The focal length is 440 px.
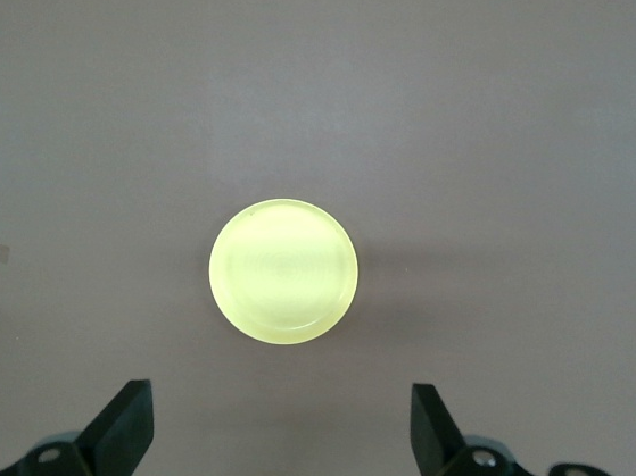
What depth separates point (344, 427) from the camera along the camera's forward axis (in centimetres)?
59.6

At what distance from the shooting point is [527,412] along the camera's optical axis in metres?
0.595

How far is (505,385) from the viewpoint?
59.0cm

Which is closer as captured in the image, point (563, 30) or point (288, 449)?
point (563, 30)

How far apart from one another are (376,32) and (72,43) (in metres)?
0.372

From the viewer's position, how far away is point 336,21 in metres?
0.530

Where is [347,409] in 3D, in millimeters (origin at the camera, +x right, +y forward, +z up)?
(40, 593, -231)

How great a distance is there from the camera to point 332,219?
55.0 cm

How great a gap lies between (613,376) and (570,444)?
110 mm

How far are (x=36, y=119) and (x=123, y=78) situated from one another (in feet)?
0.398

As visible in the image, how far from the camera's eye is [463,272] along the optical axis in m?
0.571

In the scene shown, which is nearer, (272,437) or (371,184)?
(371,184)

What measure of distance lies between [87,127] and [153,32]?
5.66 inches

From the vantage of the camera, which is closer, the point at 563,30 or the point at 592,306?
the point at 563,30

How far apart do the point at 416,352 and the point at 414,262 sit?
12.1 cm

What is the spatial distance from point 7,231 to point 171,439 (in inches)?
13.71

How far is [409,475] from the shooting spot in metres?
0.606

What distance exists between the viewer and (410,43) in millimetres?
534

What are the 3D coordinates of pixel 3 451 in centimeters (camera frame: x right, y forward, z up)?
(-42.7, 59.4, -29.1)

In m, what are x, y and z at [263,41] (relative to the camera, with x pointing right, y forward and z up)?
(-0.067, 0.532, 0.240)

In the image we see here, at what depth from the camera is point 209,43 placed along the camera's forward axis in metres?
0.532
